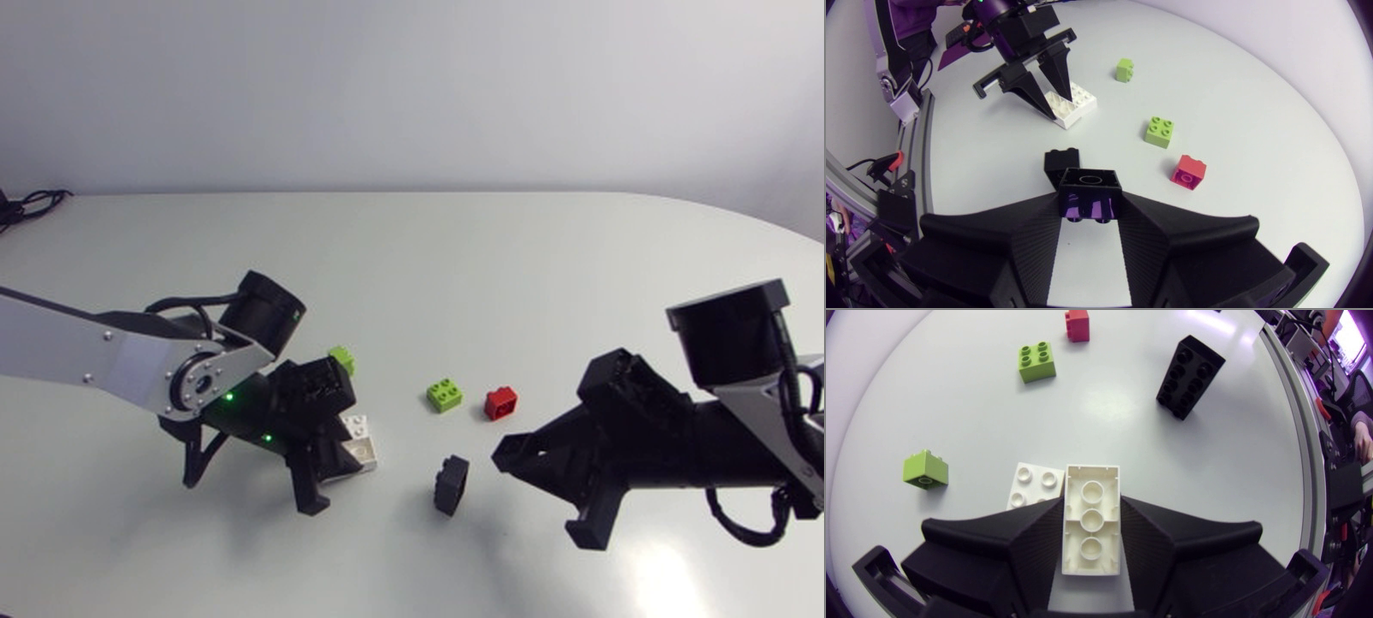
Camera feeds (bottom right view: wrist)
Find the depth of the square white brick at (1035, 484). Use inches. 4.4 in
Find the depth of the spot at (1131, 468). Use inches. 5.3 in
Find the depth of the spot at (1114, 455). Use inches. 5.5 in
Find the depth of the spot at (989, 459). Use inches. 5.5 in
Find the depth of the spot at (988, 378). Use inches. 6.8 in
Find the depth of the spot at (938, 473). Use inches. 4.7 in
